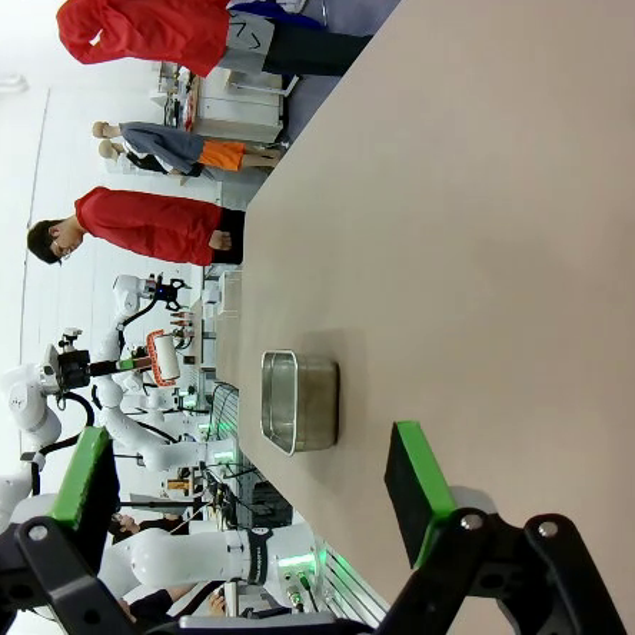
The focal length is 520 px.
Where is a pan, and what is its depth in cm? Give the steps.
Location: (299, 401)
Edge pixels: (300, 353), (300, 452)
Size in pixels = 452 − 353 = 99 px
Actual size ≈ 11.4 cm
Distance = focal length × actual size / size in pixels = 520 × 11.4 / 99 = 59.9 cm
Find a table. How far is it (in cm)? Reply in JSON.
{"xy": [518, 206], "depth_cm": 30.7}
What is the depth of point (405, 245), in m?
0.46
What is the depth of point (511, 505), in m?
0.29
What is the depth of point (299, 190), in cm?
81.3
